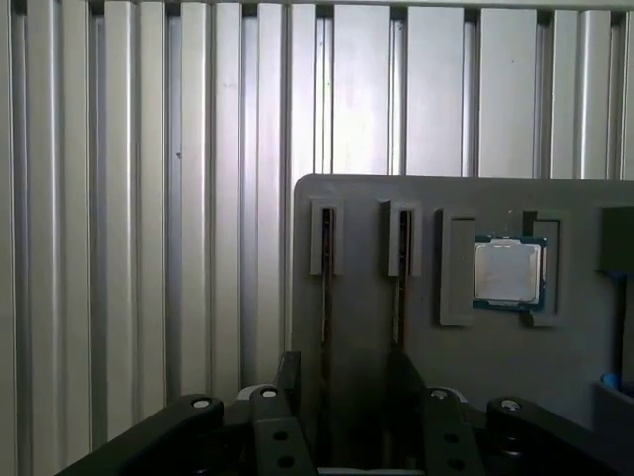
The point at (560, 248) appears at a camera distance of 191 millimetres.
Measured in 3D, the distance from the grey holder tray located at (556, 377) to the processor chip located at (508, 273) is 65 millimetres.
In this image, the depth of the processor chip located at (508, 273) is roughly 193 millimetres.
The scene depth at the grey holder tray located at (556, 377) is 204 millimetres.
The camera is separated from the point at (501, 244) by 194 millimetres.
By my estimate, the ram located at (327, 288) is 198 millimetres from the camera.
Measured from the camera, the point at (532, 45) is 206 millimetres away.
